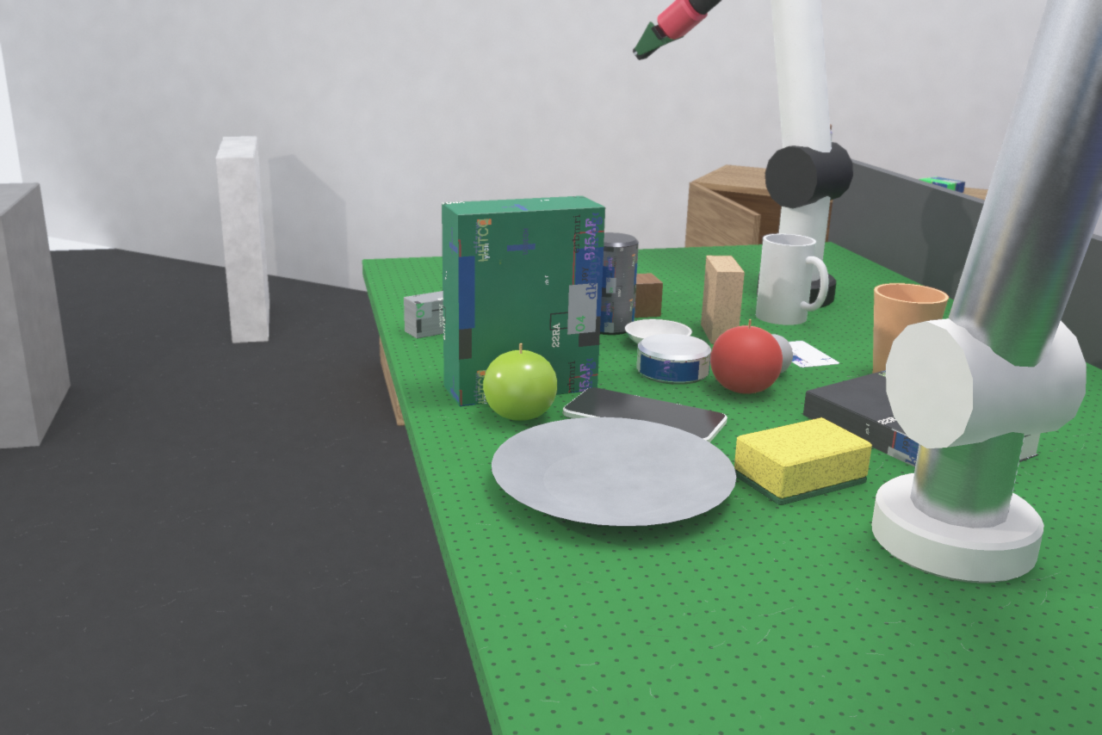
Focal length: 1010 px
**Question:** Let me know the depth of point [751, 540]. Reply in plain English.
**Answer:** Point [751, 540] sits about 82.8 centimetres away.

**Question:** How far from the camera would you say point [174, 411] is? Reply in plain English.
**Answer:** It's about 330.1 centimetres away.

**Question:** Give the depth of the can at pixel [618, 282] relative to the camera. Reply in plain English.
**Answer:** Approximately 128.3 centimetres.

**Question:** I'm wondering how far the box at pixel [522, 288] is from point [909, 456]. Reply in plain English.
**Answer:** 41.8 centimetres or so.

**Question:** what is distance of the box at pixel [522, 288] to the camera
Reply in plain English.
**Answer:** About 105.4 centimetres.

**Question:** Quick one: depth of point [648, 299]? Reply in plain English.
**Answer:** It's roughly 137.7 centimetres from the lens.

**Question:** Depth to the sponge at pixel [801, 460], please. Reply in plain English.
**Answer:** Somewhere near 88.0 centimetres.

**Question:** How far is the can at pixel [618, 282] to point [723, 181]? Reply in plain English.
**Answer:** Best guess: 141.6 centimetres.

